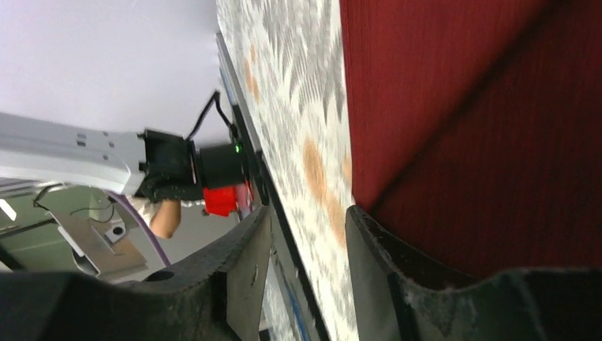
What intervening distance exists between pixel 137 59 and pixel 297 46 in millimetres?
550

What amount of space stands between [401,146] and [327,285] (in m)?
0.153

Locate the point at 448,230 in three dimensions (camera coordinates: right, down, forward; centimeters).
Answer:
(4.2, 1.7, 9.6)

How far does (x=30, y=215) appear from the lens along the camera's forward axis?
0.814m

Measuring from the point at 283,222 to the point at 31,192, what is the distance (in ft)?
2.302

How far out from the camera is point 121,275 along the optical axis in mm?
883

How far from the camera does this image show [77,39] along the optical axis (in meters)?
0.584

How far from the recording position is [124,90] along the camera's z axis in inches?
26.64

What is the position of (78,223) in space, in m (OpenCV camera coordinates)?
(-0.549, 0.131, 0.851)

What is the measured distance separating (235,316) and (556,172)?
0.242 feet

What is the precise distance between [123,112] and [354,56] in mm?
700

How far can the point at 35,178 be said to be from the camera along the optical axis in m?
0.362

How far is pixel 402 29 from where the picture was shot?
0.097 metres

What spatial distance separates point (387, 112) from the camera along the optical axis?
0.379 ft

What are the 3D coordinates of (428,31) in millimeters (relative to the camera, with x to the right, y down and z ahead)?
(33, -36, 87)

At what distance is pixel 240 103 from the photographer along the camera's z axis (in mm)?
466

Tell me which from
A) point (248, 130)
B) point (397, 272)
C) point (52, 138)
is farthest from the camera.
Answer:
point (248, 130)

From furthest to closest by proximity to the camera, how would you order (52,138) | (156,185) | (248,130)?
(248,130) → (156,185) → (52,138)

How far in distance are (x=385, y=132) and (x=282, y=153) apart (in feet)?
0.591

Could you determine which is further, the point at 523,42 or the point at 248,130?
the point at 248,130

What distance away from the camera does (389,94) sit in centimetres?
11.2

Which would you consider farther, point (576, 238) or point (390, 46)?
point (390, 46)

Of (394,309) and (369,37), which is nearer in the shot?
(394,309)
